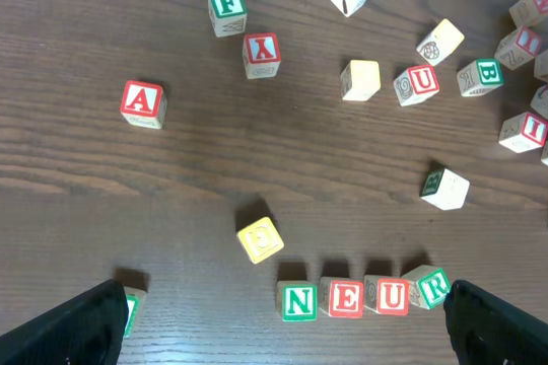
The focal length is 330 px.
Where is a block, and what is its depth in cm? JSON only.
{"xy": [259, 237], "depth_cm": 27.9}
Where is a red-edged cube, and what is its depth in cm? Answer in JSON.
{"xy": [340, 290], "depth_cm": 28.5}
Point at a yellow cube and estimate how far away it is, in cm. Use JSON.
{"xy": [360, 75], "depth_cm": 32.1}
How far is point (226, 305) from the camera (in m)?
0.293
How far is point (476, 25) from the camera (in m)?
0.399
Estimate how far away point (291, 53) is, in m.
0.345
